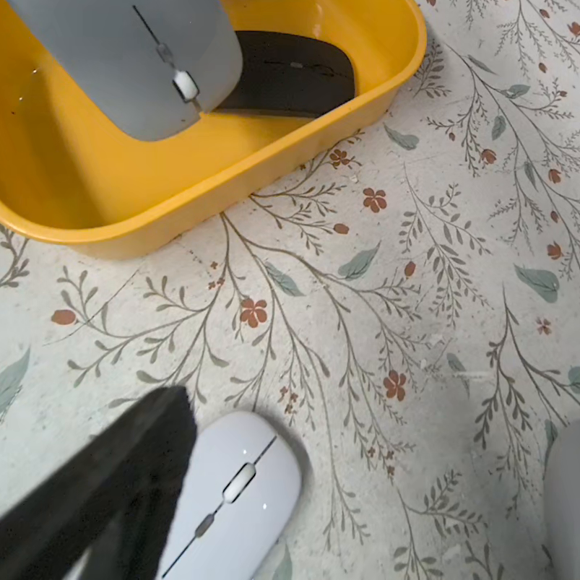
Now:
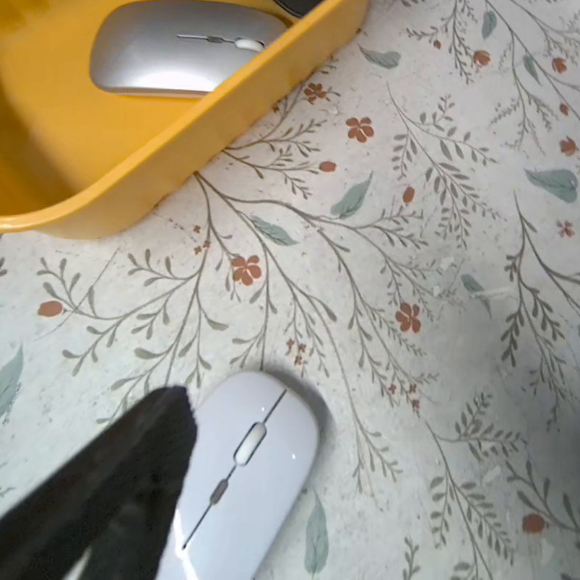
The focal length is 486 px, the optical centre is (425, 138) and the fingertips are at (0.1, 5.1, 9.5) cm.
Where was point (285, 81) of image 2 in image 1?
[316, 144]
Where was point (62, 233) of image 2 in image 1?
[89, 251]
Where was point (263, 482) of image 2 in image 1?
[243, 525]
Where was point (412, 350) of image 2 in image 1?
[394, 417]
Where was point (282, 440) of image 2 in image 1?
[267, 484]
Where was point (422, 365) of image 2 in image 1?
[401, 434]
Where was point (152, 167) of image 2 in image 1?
[188, 208]
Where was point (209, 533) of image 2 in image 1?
[188, 567]
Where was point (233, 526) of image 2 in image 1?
[211, 563]
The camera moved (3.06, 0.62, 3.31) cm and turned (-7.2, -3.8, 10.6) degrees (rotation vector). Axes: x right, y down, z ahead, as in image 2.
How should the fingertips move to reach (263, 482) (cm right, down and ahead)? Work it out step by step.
Same point in image 1: (243, 525)
Lens distortion: small
Corrected for the turn = (243, 525) rotated by (7.2, 3.8, -10.6) degrees = (353, 449)
Disparity in x = 353 − 263 = 90 px
Pixels from centre = 353 − 425 = -72 px
Depth = (focal length × move right − pixels from centre × move ahead) / disparity = (486 × 3.06 − (-72) × 3.31) / 90 = (1487.16 − (-238.32)) / 90 = 1725.48 / 90 = 19.2 cm
Right of the camera ≈ -6.4 cm
Down from the camera ≈ 12.7 cm
Offset = (right, down, depth) − fingertips = (-6.4, 12.7, 19.2) − (0.1, 5.1, 9.5) = (-6.5, 7.6, 9.7) cm
Would the fingertips close on that exact spot? no
